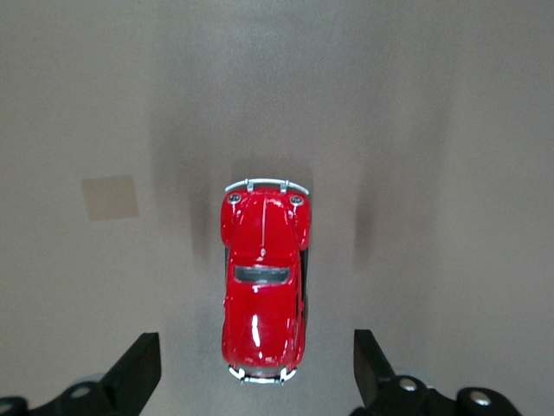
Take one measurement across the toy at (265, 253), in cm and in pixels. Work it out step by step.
Physical span ≈ 11.2 cm
Edges: (265, 178), (265, 383)
Apparent span = 383 − 178 = 205 px
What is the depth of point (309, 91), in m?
0.172
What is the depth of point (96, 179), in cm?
18.3
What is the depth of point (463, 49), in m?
0.166
